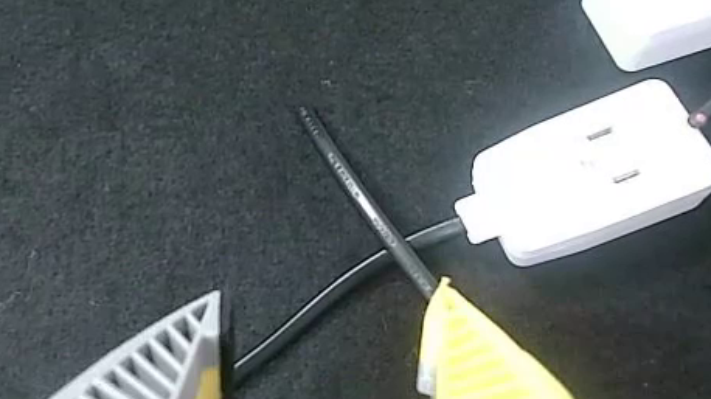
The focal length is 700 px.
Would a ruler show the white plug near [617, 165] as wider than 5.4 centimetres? No.
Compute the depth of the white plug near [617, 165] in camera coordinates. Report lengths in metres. ~0.162 metres.
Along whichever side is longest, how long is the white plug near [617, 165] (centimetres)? ~5.6 centimetres.
